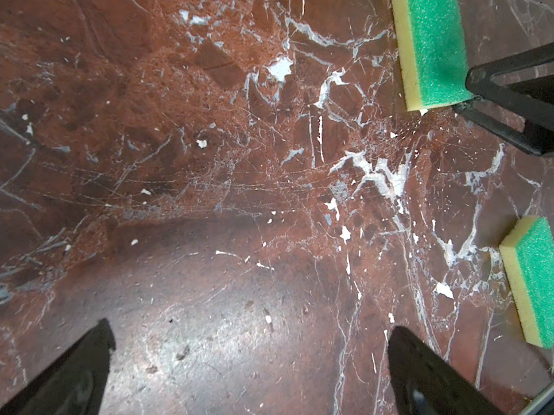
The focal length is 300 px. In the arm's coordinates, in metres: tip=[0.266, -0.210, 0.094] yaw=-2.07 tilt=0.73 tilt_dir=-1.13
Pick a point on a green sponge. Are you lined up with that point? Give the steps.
Green sponge: pixel (528, 250)
Spot straight below the gripper: (179, 283)
Error right in the image ≈ 0.364 m
Error up in the image ≈ -0.005 m (measured in the arm's xy plane; from this camera angle, the point appears above the landing spot)
Image right, in the arm's axes = (cos(yaw), sin(yaw)) = (cos(-2.07), sin(-2.07)) = (-0.479, -0.878)
Image up, in the arm's axes = (-sin(yaw), cos(yaw)) = (0.878, -0.479)
Move = error right × image right + error up × image up = 0.364 × (-0.479, -0.878) + (-0.005) × (0.878, -0.479) = (-0.179, -0.317) m
Goal = tip + move = (0.266, -0.210) + (-0.179, -0.317) = (0.087, -0.527) m
Distance to move = √((-0.179)² + (-0.317)²) = 0.364 m
Lined up (within 0.02 m)? 0.364 ≥ 0.02, so no
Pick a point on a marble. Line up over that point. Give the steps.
Marble: pixel (124, 136)
Spot straight below the gripper: (179, 283)
Error right in the image ≈ -0.031 m
Error up in the image ≈ 0.076 m
Image right, in the arm's axes = (cos(yaw), sin(yaw)) = (cos(-2.07), sin(-2.07)) = (-0.479, -0.878)
Image up, in the arm's axes = (-sin(yaw), cos(yaw)) = (0.878, -0.479)
Move = error right × image right + error up × image up = -0.031 × (-0.479, -0.878) + 0.076 × (0.878, -0.479) = (0.082, -0.009) m
Goal = tip + move = (0.266, -0.210) + (0.082, -0.009) = (0.348, -0.219) m
Distance to move = √(0.082² + (-0.009)²) = 0.082 m
Lined up before the move (within 0.02 m)? 0.082 ≥ 0.02, so no
